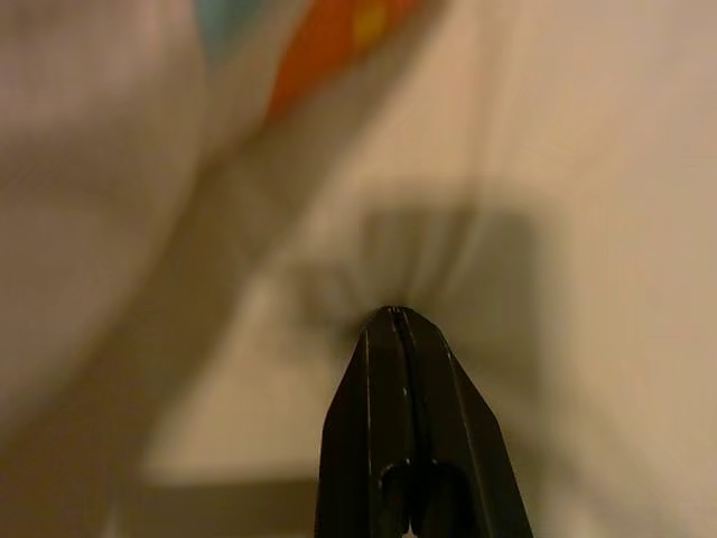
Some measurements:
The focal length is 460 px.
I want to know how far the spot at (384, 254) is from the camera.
10.8 cm
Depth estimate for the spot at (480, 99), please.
11.2 cm
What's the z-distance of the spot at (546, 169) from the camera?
10.8 cm
